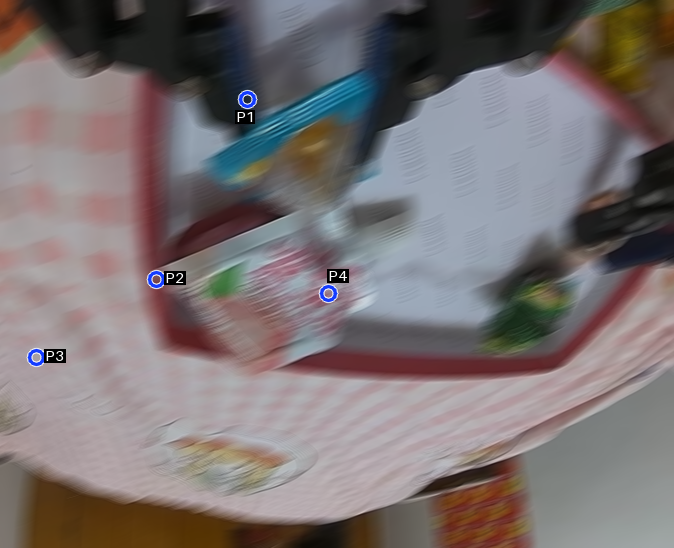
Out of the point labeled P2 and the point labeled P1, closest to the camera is the point labeled P1.
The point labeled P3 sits 10.2 inches from the camera.
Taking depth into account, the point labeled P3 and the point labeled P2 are 11.6 inches apart.
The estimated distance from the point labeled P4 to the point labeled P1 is 3.3 inches.
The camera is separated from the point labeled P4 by 5.6 inches.
